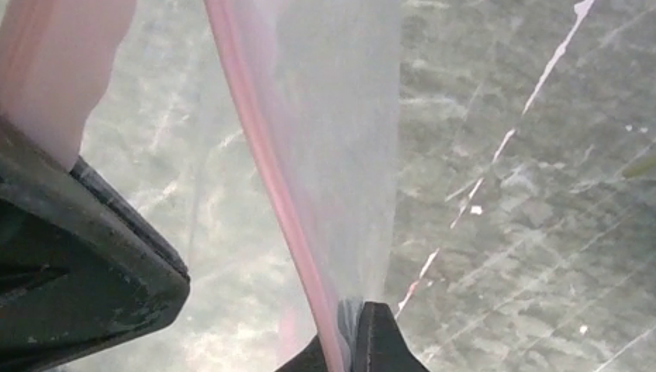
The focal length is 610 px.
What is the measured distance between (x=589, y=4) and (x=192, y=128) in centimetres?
29.7

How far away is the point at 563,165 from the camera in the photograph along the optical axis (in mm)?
419

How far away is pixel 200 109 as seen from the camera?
0.46 metres

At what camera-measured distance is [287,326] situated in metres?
0.43

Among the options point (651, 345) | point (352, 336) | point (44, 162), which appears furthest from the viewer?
point (651, 345)

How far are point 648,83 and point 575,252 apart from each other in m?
0.13

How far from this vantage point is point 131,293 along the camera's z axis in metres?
0.12

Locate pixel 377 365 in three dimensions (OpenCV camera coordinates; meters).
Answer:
(0.008, 0.029, 0.096)

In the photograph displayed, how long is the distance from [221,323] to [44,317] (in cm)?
34.3

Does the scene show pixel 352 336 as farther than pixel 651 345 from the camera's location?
No

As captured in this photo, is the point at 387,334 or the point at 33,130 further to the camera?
the point at 387,334

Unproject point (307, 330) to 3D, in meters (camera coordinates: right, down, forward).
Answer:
(-0.014, 0.102, 0.430)

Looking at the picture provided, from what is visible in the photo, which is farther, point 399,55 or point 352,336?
point 399,55

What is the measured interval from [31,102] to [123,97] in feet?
1.29

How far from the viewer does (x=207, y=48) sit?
46.1 centimetres

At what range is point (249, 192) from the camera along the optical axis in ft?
1.46

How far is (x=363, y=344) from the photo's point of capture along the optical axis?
4.27 inches

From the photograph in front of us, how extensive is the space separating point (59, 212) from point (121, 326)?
0.04 m

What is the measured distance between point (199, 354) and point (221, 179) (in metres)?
0.13

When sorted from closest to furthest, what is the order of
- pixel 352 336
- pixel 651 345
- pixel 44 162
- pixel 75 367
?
pixel 44 162, pixel 352 336, pixel 651 345, pixel 75 367

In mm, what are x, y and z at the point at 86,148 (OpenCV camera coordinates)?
(-174, -26, 466)

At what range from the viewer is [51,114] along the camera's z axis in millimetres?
94

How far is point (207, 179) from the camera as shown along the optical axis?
0.45 meters
